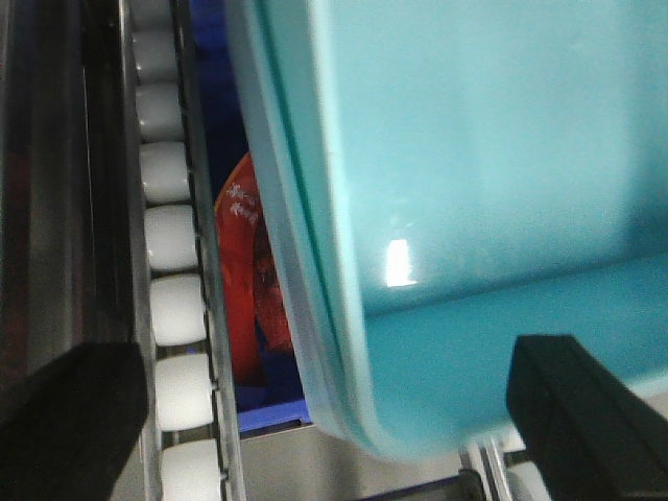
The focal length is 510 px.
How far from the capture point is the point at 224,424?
23.0 cm

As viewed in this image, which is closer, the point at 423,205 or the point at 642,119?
the point at 423,205

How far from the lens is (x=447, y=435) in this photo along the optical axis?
0.508ft

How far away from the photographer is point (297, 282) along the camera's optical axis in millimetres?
148

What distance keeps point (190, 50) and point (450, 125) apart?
144 mm

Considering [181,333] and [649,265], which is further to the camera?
[649,265]

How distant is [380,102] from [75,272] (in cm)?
15.9

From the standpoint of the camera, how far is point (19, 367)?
0.212 meters

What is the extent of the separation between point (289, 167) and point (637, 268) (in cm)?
22.3

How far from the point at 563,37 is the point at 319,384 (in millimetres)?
206

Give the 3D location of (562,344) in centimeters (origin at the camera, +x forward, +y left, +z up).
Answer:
(10.1, -4.6, -2.3)

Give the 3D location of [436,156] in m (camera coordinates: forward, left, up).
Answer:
(0.246, -0.054, 0.034)

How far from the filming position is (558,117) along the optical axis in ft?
0.859

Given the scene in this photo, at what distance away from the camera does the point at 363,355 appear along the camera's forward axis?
5.06 inches

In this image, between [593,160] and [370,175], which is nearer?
[370,175]

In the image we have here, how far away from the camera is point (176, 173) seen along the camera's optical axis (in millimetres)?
262

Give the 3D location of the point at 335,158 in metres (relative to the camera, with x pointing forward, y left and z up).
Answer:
(0.113, -0.003, 0.015)

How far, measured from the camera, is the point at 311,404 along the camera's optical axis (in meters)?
0.178

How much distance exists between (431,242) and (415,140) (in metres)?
0.050

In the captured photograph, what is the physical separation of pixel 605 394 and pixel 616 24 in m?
0.232

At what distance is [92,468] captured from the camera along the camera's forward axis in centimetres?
8.7
